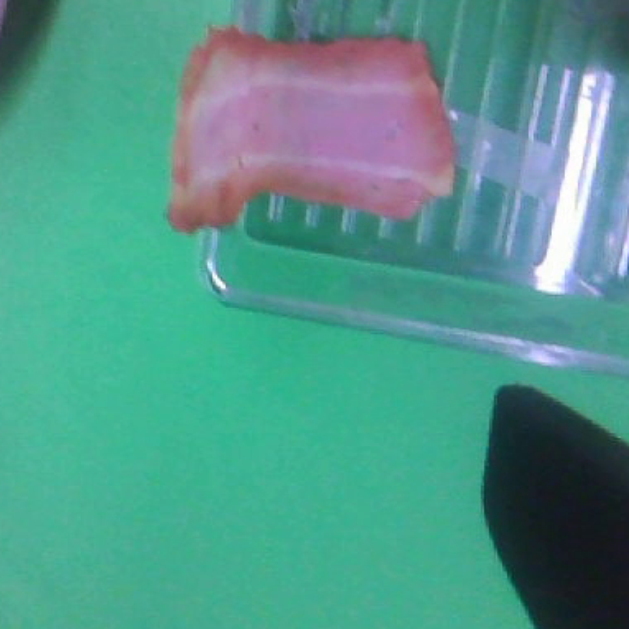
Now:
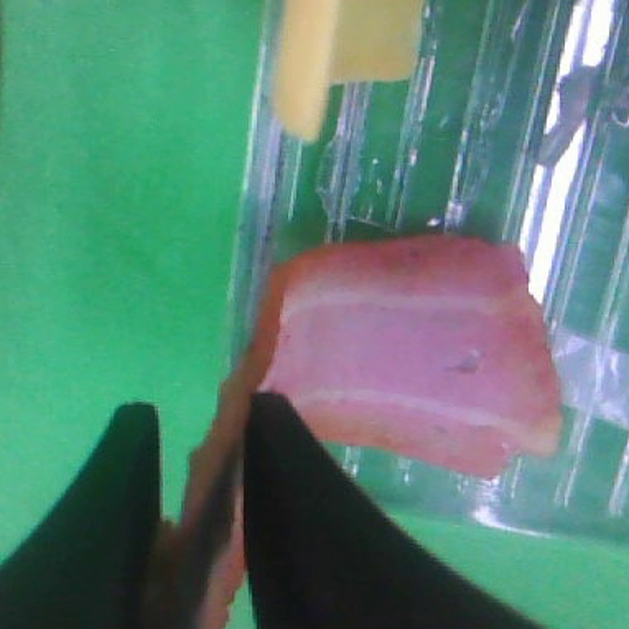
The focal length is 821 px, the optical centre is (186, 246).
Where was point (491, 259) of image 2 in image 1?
[406, 53]
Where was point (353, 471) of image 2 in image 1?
[313, 227]
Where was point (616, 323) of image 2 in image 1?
[492, 103]
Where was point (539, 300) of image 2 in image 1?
[438, 84]
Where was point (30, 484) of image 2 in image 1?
[78, 244]
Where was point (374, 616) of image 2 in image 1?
on the gripper
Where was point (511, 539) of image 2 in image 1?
[426, 276]
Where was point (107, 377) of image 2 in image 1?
[138, 156]
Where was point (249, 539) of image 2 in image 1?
on the gripper
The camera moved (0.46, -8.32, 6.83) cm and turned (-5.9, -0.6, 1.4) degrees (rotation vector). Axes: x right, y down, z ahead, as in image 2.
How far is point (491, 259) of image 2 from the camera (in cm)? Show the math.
In image 1: (406, 53)
Lens distortion: small
Without the rotation = (406, 53) rotated by (5.9, 0.6, -1.4) degrees = (416, -45)
Disparity in y = -45 - 259 = -304 px
Pixels from centre = -45 - 246 = -291 px
Depth = (focal length * move down - pixels from centre * move ahead) / disparity = (821 * (-8.32) - (-291) * 6.83) / (-304) = (-6830.72 - (-1987.53)) / (-304) = -4843.19 / (-304) = 15.9 cm
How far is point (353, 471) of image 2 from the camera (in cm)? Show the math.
In image 1: (313, 227)
Lens distortion: small
Without the rotation = (313, 227) rotated by (5.9, 0.6, -1.4) degrees = (321, 139)
Disparity in y = 139 - 471 = -332 px
Pixels from centre = 139 - 246 = -107 px
Depth = (focal length * move down - pixels from centre * move ahead) / disparity = (821 * (-8.32) - (-107) * 6.83) / (-332) = (-6830.72 - (-730.81)) / (-332) = -6099.91 / (-332) = 18.4 cm
